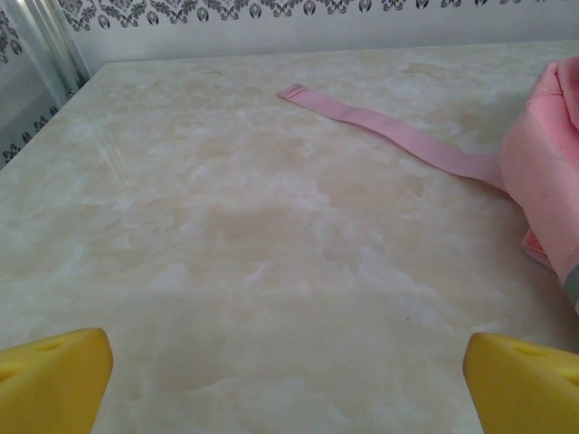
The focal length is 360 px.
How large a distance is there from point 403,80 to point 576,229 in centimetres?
24.6

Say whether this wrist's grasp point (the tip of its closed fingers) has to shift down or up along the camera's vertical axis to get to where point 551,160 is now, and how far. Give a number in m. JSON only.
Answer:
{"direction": "up", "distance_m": 0.061}

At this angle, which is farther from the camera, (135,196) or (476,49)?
(476,49)

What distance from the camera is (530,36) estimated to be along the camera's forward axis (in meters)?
0.387

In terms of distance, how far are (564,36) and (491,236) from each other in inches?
13.10

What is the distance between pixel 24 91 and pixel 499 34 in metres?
0.532

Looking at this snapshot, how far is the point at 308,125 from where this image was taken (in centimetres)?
30.1

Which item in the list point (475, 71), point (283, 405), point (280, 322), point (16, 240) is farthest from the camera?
point (475, 71)

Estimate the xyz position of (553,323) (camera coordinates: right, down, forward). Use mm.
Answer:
(127, 49, 166)

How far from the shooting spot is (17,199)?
0.265m

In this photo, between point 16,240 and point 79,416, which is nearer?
point 79,416

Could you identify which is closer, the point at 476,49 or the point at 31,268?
the point at 31,268

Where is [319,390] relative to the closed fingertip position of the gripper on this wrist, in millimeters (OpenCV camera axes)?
(15, 40, 60)

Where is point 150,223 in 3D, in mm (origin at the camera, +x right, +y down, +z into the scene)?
(-88, 2, 234)

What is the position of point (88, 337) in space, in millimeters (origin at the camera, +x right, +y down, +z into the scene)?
(-48, 29, 86)

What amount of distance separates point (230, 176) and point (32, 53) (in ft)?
1.080

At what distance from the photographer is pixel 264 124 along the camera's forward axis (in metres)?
0.308

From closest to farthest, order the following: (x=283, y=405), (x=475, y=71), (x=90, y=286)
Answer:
1. (x=283, y=405)
2. (x=90, y=286)
3. (x=475, y=71)

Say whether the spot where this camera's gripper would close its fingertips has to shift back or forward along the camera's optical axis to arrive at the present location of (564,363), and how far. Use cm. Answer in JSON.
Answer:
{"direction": "back", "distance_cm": 2.1}

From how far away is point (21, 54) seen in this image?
0.395 m

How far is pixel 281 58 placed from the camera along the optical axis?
0.403 m

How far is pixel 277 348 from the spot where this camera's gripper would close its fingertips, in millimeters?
80

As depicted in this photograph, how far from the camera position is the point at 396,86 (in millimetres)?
336

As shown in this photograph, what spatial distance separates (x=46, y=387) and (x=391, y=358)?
135mm

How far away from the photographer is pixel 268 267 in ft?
0.663

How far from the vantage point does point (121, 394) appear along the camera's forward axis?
6.28 inches

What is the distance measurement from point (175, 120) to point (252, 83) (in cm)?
9.2
